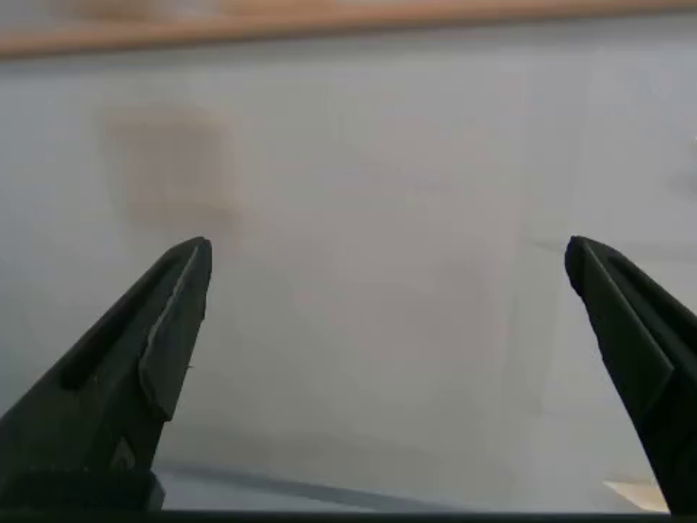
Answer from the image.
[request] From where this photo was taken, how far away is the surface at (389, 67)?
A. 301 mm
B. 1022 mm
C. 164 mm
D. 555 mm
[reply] D
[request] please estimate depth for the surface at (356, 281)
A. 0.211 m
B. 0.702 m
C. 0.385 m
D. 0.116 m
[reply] B
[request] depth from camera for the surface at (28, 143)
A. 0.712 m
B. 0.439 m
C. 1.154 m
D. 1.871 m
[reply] A
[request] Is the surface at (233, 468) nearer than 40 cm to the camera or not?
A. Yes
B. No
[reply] B
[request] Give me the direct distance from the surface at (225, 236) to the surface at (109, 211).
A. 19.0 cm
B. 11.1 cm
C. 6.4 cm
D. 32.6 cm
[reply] A
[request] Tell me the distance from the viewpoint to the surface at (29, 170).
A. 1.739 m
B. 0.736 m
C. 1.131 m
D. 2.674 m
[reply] B
